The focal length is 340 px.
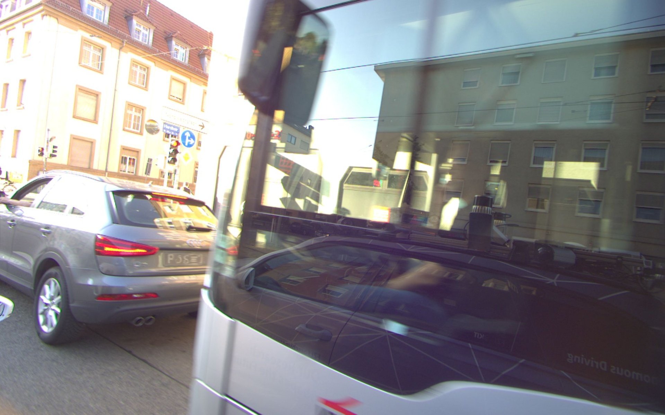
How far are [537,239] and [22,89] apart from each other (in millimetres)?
33383

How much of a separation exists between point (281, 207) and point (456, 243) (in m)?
0.76

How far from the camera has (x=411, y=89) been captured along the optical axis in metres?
1.22

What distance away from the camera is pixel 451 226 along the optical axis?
1473mm

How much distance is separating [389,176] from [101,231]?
2.91 meters

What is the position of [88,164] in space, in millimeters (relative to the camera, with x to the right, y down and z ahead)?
(-18086, -3682, 25176)

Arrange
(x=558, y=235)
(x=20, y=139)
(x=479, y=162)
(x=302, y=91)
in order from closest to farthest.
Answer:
1. (x=558, y=235)
2. (x=479, y=162)
3. (x=302, y=91)
4. (x=20, y=139)

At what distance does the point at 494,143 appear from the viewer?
43.9 inches

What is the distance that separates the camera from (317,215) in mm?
1299

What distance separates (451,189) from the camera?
1.32 m

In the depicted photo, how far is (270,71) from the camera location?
4.30 feet

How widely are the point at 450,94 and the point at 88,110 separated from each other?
30689mm

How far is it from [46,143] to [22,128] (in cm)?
221

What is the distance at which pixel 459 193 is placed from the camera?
127 centimetres

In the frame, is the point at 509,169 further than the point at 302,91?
No

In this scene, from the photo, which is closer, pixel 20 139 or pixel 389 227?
pixel 389 227

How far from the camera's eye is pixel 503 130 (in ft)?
3.42

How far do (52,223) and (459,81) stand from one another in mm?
3817

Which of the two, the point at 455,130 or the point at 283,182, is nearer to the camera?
the point at 455,130

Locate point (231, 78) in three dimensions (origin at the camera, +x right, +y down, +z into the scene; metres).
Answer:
(-0.34, -0.45, 1.15)

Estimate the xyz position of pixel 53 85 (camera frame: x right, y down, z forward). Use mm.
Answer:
(-18686, -8411, 22762)

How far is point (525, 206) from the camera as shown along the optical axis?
110 cm

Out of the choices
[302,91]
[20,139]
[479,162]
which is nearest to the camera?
[479,162]
